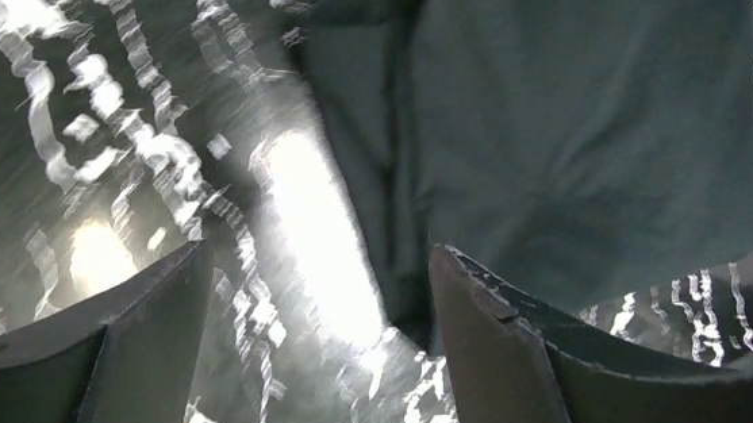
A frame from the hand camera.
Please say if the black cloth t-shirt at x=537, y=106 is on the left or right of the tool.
Right, no doubt.

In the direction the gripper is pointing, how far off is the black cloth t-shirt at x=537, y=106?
Around 14.4 centimeters forward.

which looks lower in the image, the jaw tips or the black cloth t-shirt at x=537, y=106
The jaw tips are lower in the image.

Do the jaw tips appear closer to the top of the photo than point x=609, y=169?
No.

